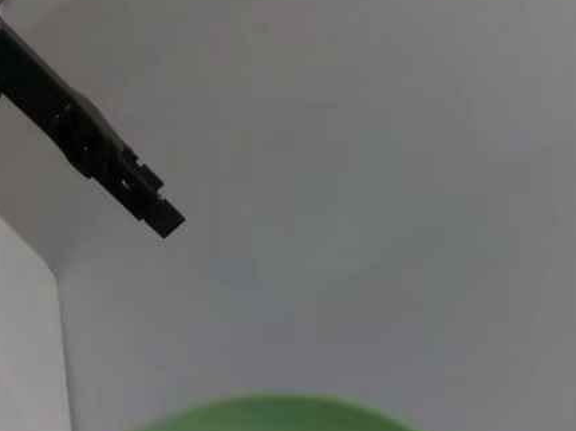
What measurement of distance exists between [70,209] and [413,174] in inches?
18.44

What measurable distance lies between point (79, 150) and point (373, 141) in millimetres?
373

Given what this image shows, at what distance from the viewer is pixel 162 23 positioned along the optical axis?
113.2 centimetres

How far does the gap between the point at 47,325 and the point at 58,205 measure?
235mm

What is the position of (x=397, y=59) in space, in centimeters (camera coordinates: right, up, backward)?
(11.9, 17.0, -88.3)

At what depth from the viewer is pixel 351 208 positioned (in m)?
0.774

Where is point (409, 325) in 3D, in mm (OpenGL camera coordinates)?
(98, -90, -649)

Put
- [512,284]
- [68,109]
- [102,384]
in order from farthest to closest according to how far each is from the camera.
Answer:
[102,384] → [512,284] → [68,109]

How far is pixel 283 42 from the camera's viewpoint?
3.262ft

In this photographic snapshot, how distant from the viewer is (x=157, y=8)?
45.70 inches

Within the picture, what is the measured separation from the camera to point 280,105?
93.1 centimetres

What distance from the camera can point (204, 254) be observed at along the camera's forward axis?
0.838m

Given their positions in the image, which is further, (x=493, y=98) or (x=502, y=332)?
(x=493, y=98)

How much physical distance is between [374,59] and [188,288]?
0.326m

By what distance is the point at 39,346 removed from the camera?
80.9 centimetres

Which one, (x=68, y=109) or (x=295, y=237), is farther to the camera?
(x=295, y=237)

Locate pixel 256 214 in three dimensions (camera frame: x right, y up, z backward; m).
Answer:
(-0.032, 0.001, -0.837)

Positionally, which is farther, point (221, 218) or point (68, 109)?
point (221, 218)

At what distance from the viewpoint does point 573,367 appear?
561mm

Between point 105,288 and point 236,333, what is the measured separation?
212 mm

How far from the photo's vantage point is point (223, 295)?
2.562 feet

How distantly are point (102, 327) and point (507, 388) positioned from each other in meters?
0.437

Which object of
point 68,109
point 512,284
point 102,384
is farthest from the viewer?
point 102,384
